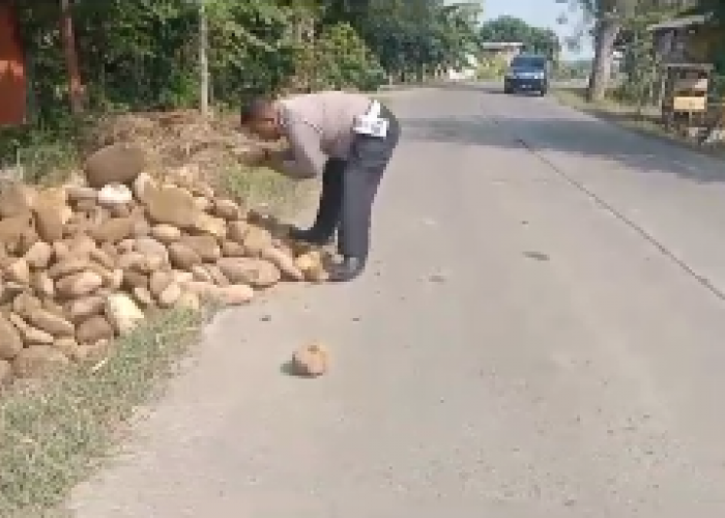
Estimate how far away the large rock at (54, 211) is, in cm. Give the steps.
Endpoints: (52, 188), (52, 242)
True span ≈ 33.3 cm
Apparent span = 242 - 188 = 54 px
Focal length ≈ 910 px
Distance from the camera = focal length * true span / apparent span = 910 * 33.3 / 54 = 561.2 cm
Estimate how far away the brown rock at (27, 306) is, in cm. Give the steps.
Endpoints: (15, 312), (35, 296)
True span ≈ 14.4 cm
Apparent span = sqrt((35 - 15)^2 + (312 - 296)^2) = 26 px
Distance from the camera = focal length * true span / apparent span = 910 * 14.4 / 26 = 504.0 cm
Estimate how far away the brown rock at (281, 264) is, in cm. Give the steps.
Endpoints: (263, 248), (304, 279)
True span ≈ 35.0 cm
Apparent span = sqrt((304 - 263)^2 + (279 - 248)^2) = 51 px
Distance from the camera = focal length * true span / apparent span = 910 * 35.0 / 51 = 624.5 cm
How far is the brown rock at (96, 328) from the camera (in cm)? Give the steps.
Endpoints: (76, 330), (113, 330)
True span ≈ 20.5 cm
Apparent span = 113 - 76 = 37 px
Distance from the camera = focal length * true span / apparent span = 910 * 20.5 / 37 = 504.2 cm
